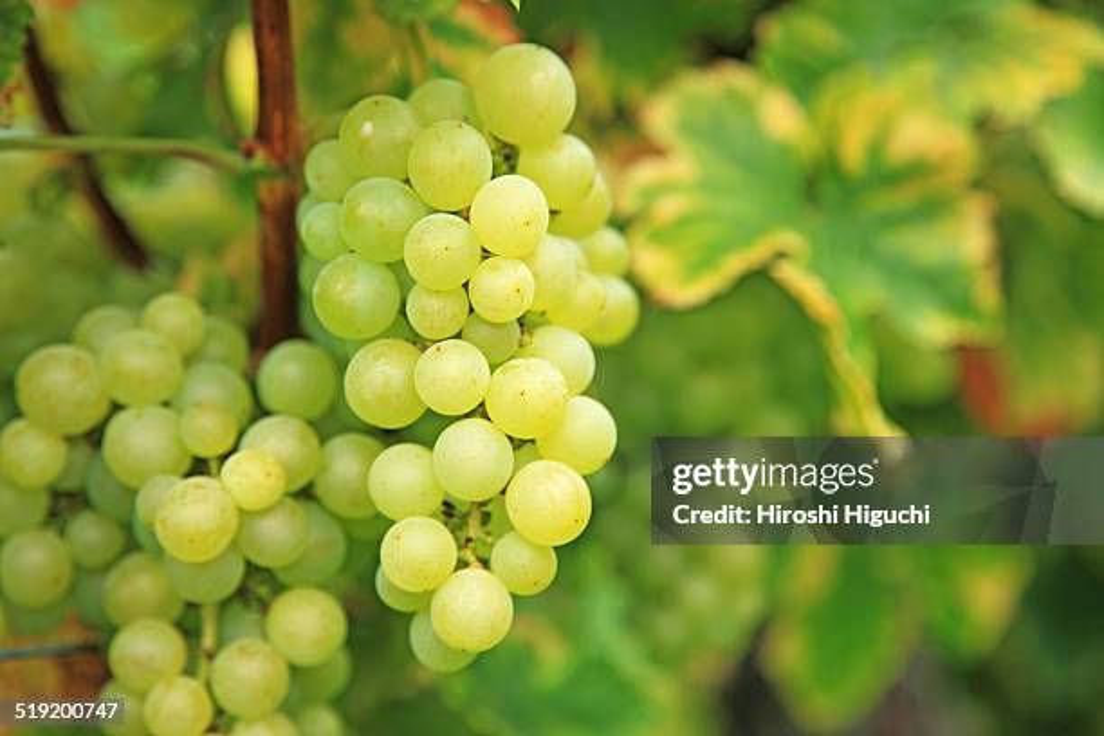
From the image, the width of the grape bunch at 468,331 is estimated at 0.05 m.
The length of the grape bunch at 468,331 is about 0.10 m.
